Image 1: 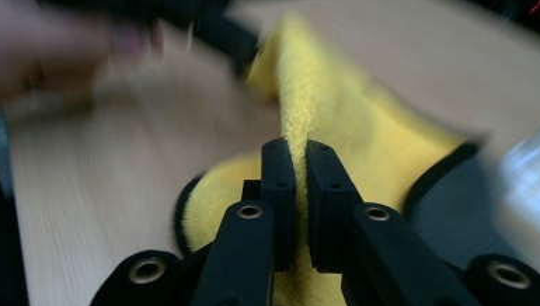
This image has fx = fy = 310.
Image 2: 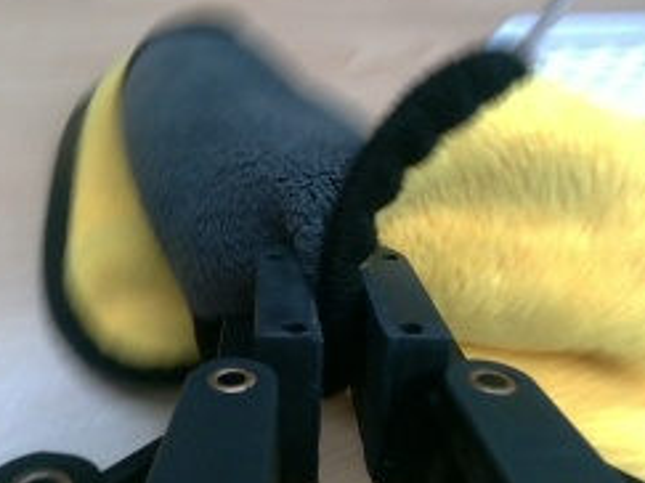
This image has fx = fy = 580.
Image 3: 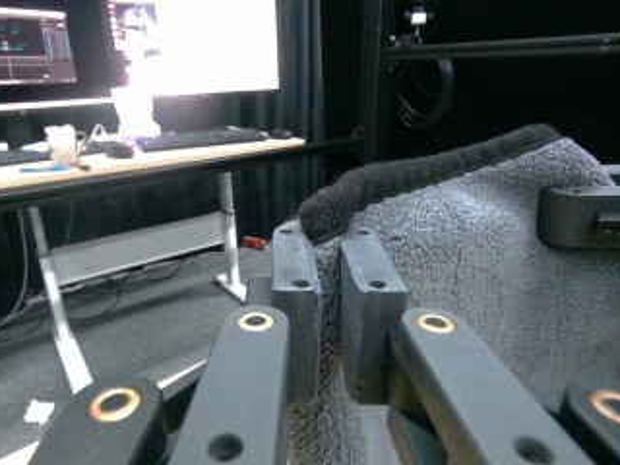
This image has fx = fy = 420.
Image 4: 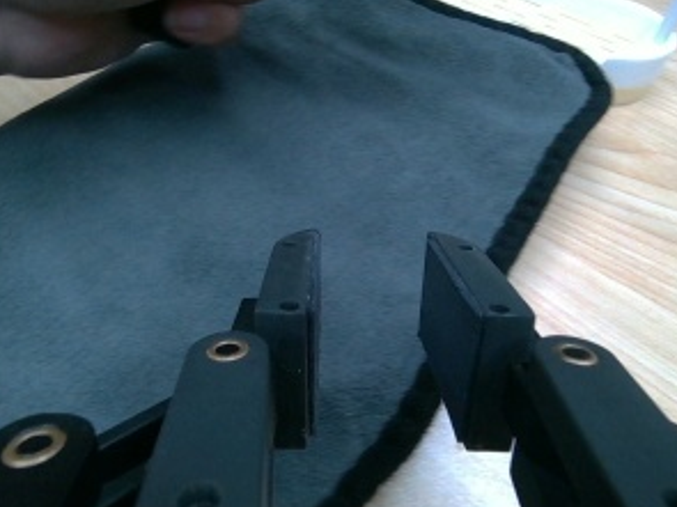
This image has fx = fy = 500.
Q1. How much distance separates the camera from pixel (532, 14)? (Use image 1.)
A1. That's 153.0 cm.

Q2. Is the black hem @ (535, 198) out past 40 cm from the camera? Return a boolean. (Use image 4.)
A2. false

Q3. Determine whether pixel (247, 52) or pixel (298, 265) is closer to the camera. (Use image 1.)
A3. Pretty sure it's pixel (298, 265).

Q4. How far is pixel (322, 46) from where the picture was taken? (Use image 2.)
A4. The camera is 30.8 cm from pixel (322, 46).

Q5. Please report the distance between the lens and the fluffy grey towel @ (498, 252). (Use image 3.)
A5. 15.8 cm.

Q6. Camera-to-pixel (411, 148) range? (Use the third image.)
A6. Close to 154.4 cm.

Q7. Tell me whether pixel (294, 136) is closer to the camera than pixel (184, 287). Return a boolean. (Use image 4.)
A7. false

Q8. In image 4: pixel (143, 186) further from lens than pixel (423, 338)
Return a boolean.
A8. true

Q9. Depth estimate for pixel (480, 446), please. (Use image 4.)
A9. Depth: 8.4 cm.

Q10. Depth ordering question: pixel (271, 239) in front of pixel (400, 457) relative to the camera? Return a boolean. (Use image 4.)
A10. false

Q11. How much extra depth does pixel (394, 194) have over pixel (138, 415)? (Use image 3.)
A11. 7.6 cm farther.

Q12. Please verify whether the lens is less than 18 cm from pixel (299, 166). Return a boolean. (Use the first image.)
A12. true

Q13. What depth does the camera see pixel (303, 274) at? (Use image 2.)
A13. The camera is 9.7 cm from pixel (303, 274).

